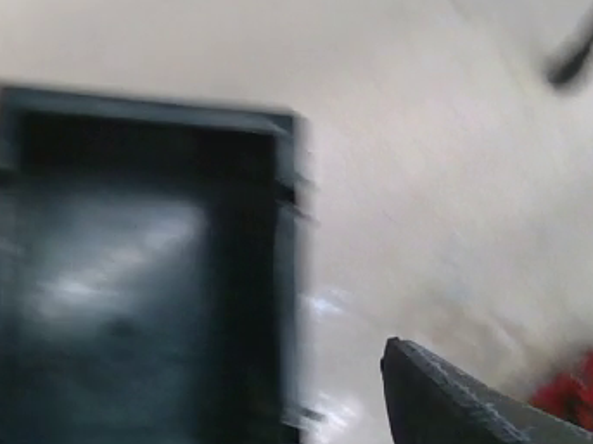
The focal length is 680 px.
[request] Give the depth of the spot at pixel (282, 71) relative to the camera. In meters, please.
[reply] I'd say 0.344 m.
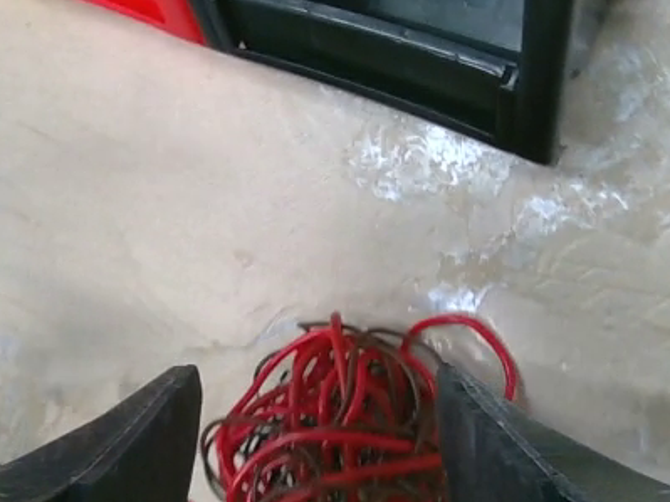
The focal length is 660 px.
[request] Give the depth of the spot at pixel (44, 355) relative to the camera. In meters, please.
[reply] I'd say 0.331 m.
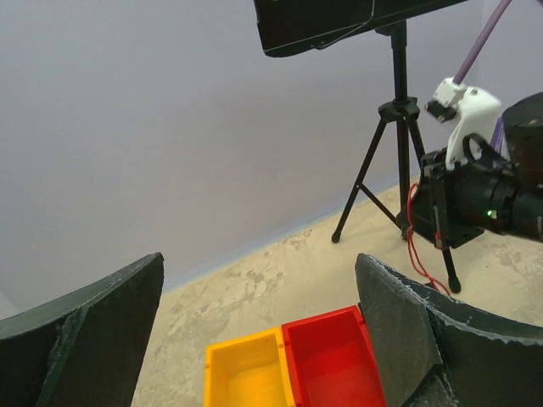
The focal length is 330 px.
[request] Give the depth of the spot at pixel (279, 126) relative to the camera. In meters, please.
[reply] I'd say 0.714 m.
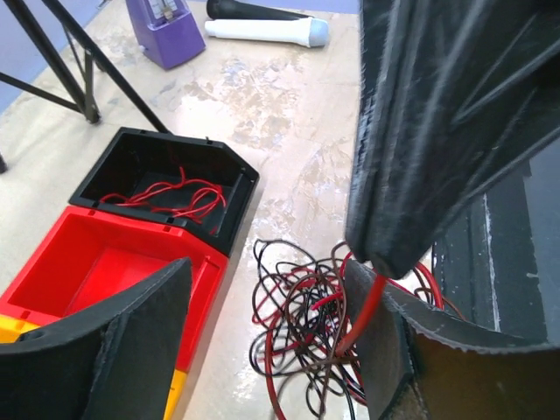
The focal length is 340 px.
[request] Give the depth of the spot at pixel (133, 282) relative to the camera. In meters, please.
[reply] I'd say 0.395 m.
